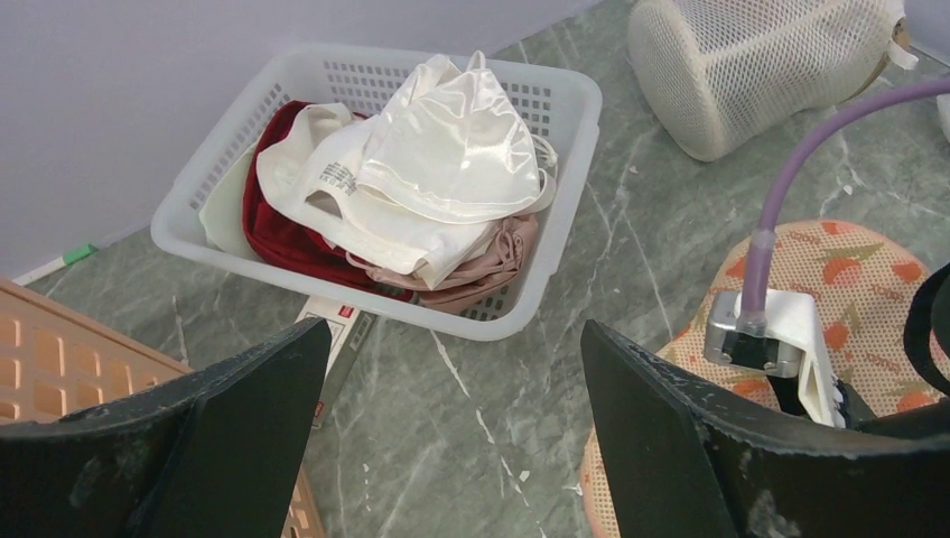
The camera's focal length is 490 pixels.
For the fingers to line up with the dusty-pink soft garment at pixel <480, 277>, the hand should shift 1.0 cm right.
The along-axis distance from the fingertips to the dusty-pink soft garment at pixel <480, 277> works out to 16.9 cm.
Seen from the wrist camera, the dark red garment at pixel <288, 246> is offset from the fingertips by 17.3 cm left.
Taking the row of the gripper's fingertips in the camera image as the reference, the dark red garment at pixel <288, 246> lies above it.
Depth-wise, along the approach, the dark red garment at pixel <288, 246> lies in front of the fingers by 22.8 cm.
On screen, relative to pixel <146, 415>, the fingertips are higher.
